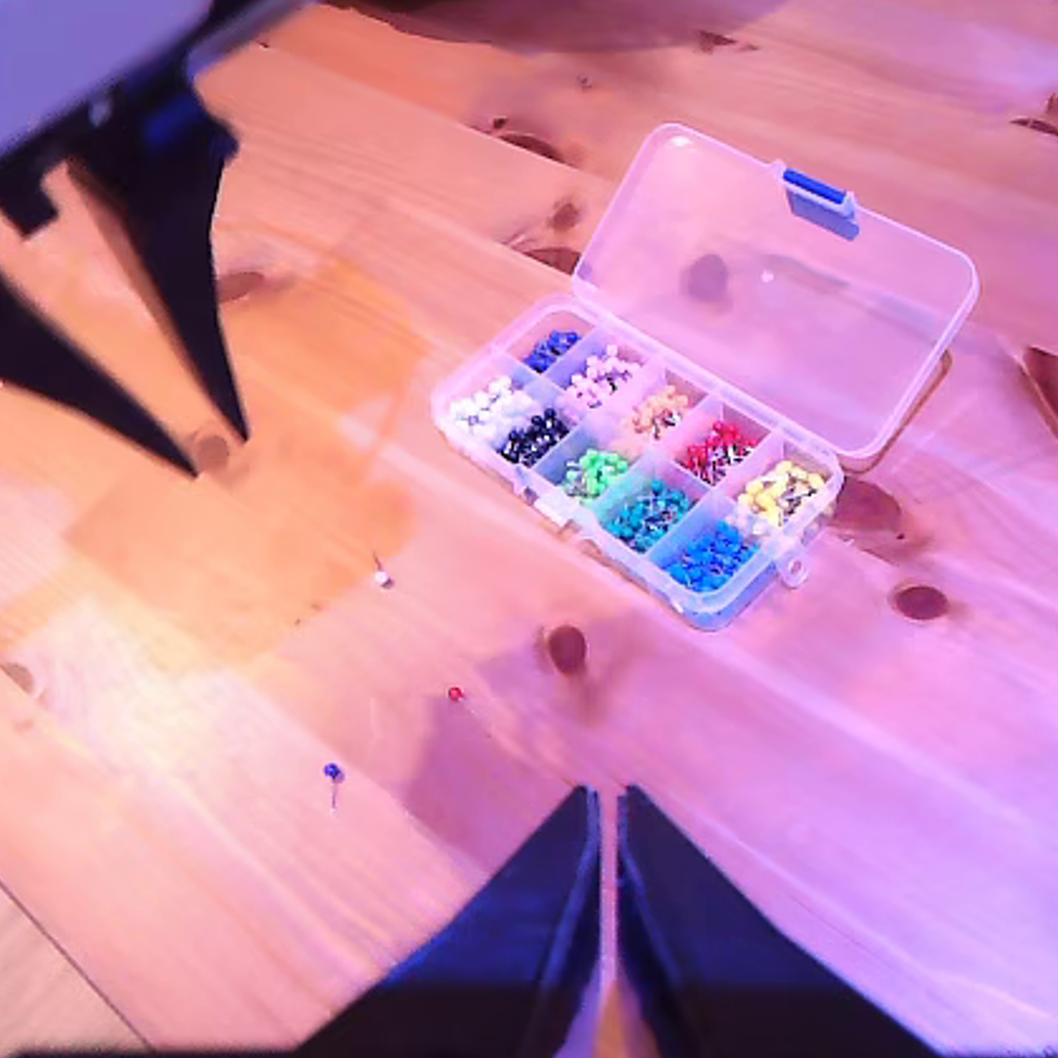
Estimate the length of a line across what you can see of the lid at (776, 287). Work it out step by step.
Physical size ≈ 12.4 cm
Edges: (613, 199), (937, 374)
Size in the image = √((937 - 613)² + (374 - 199)²) = 368 px
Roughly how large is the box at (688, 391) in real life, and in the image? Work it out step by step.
Physical size ≈ 13.3 cm
Edges: (582, 537), (837, 189)
Size in the image = √((837 - 582)² + (537 - 189)²) = 431 px
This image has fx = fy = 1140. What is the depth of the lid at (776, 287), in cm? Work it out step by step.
Distance = focal length × physical size / size in the image = 1140 × 12.4 / 368 = 38.4 cm
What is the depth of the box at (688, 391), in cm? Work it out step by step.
Distance = focal length × physical size / size in the image = 1140 × 13.3 / 431 = 35.2 cm
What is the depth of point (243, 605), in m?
0.366
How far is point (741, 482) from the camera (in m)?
0.341
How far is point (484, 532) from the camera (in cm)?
36.4
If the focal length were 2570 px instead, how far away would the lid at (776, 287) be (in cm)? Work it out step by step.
Distance = focal length × physical size / size in the image = 2570 × 12.4 / 368 = 86.6 cm
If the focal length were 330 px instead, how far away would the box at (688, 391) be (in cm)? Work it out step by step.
Distance = focal length × physical size / size in the image = 330 × 13.3 / 431 = 10.2 cm
